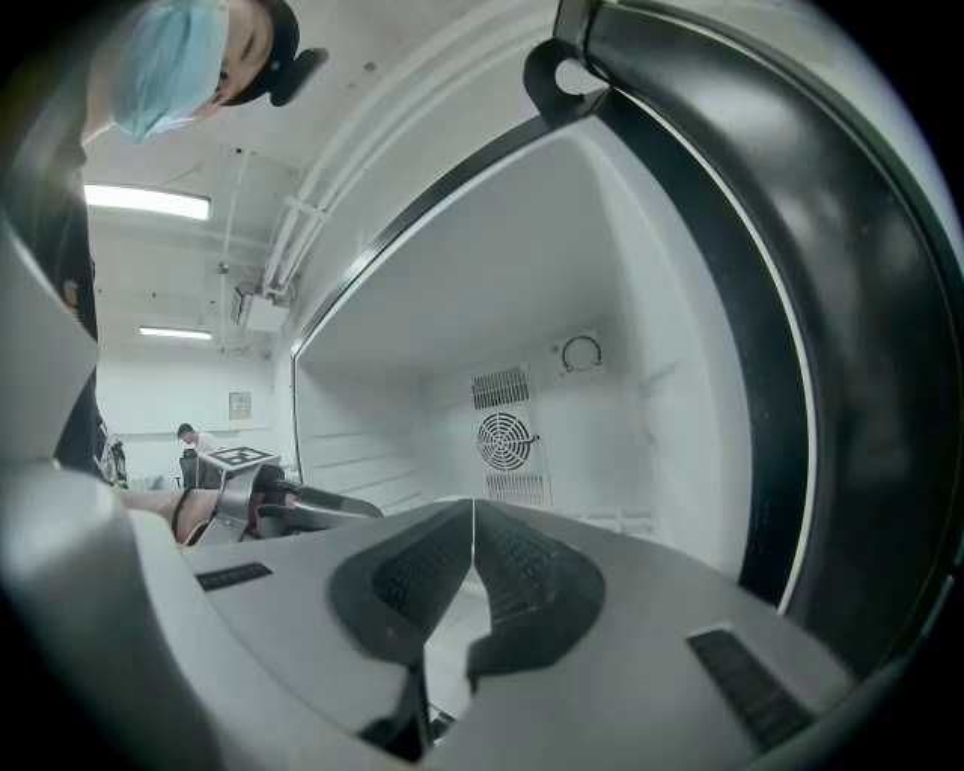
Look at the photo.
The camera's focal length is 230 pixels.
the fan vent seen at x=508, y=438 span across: 8.2 centimeters.
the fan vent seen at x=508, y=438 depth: 29.4 centimeters.
